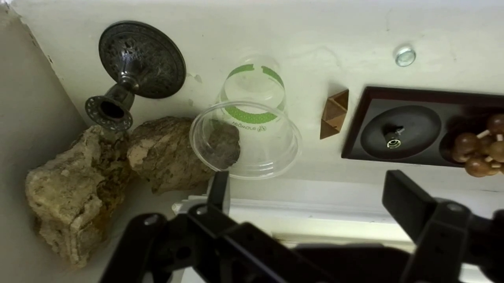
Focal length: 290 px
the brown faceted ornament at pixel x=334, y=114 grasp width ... 0.024 m
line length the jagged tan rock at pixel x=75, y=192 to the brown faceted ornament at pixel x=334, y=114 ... 0.297 m
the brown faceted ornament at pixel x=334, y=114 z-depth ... 0.324 m
